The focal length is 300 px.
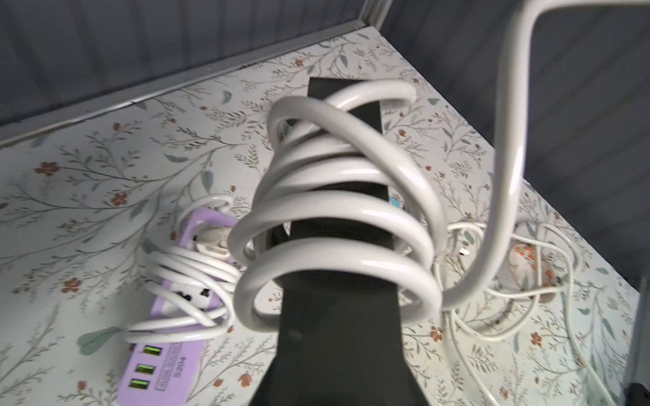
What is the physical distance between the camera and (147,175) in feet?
1.16

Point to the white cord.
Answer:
[338, 220]

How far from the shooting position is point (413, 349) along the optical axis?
0.35 m

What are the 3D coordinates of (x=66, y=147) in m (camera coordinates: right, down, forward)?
(-0.282, -0.057, 0.339)

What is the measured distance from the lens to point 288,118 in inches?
3.57

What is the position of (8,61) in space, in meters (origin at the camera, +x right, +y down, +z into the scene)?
(-0.315, -0.133, 0.311)

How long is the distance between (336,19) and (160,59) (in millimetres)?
359

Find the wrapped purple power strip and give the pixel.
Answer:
[166,369]

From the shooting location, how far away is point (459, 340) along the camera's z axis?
0.38m

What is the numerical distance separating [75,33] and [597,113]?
72.6 cm

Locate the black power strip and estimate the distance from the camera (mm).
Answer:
(338,351), 68 mm

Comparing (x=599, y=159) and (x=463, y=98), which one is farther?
(x=463, y=98)

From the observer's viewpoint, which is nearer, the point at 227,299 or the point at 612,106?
the point at 227,299

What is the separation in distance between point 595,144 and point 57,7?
2.467 ft

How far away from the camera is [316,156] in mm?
87

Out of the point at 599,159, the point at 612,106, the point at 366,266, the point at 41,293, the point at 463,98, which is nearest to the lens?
the point at 366,266

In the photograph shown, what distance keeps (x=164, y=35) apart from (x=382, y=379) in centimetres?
46.6

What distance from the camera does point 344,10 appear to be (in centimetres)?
61.2

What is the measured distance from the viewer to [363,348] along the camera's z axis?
0.225 ft

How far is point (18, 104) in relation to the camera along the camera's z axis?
346 millimetres
